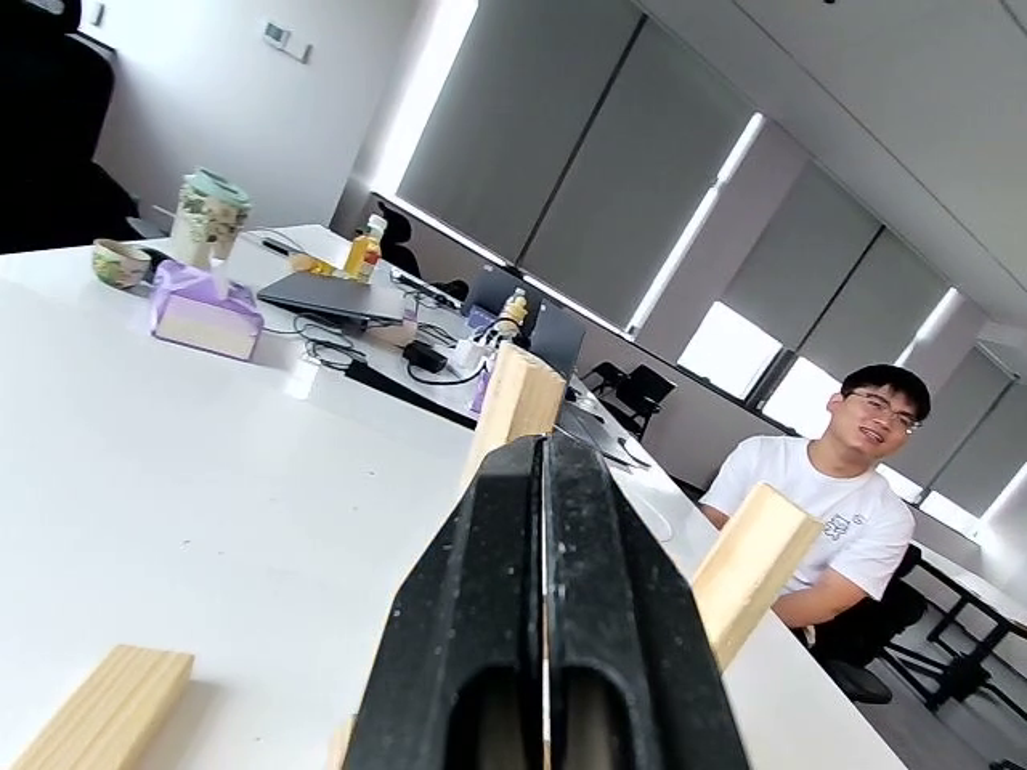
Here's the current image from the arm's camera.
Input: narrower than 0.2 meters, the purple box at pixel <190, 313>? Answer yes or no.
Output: yes
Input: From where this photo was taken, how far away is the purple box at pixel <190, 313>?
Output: That's 53.9 centimeters.
